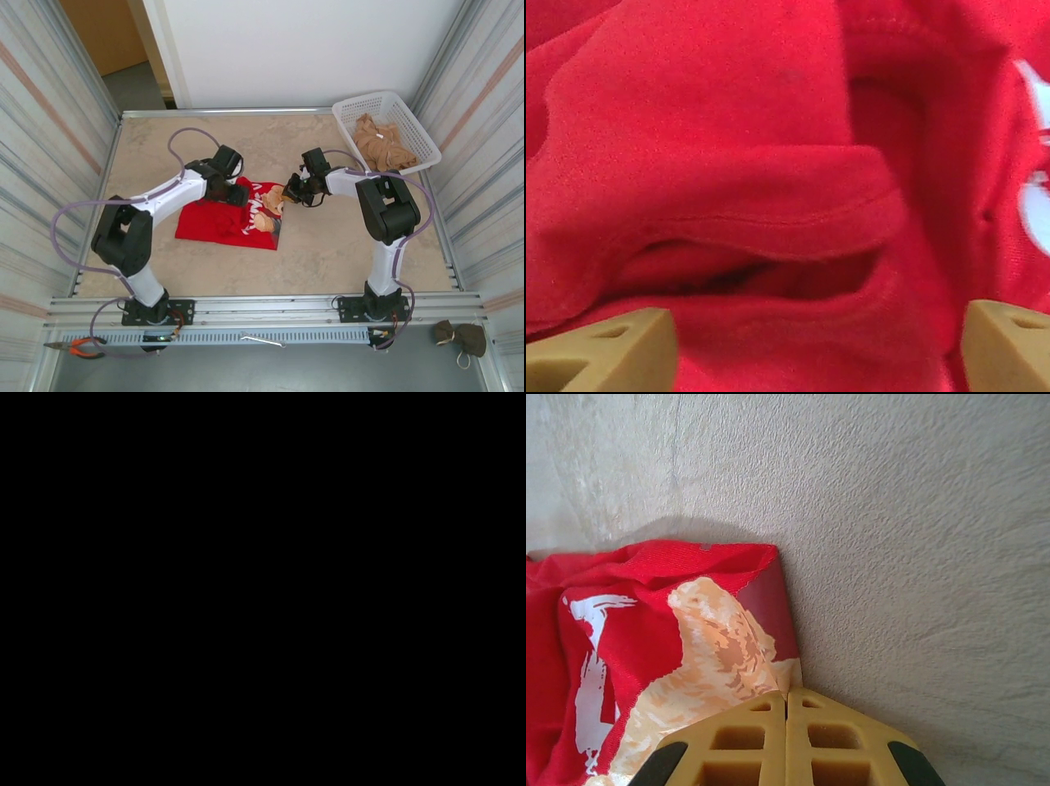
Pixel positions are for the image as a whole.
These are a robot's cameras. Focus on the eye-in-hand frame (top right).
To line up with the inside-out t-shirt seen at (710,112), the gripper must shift left.
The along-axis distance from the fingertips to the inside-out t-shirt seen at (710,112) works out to 1.7 centimeters.
